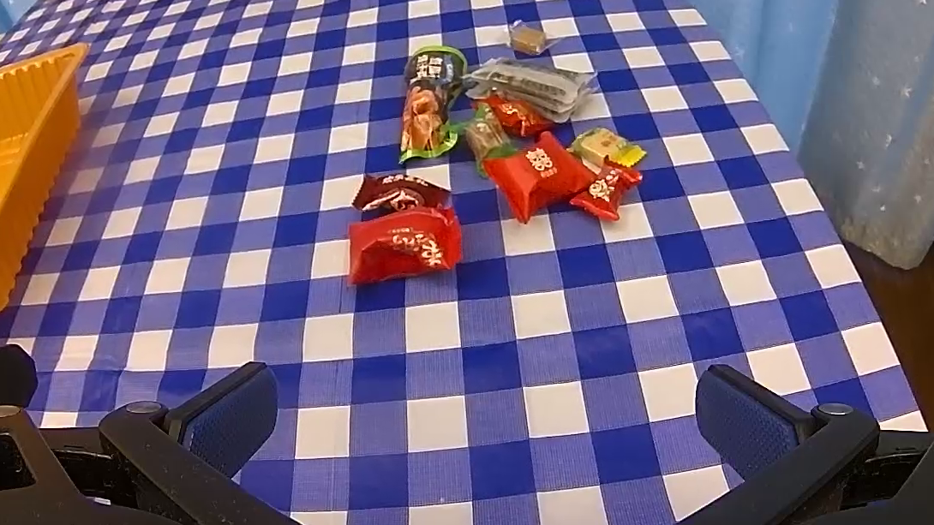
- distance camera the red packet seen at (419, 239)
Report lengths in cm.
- The depth is 34.2 centimetres.
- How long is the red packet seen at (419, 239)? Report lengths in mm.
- It measures roughly 61 millimetres.
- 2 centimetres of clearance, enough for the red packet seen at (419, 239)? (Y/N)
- N
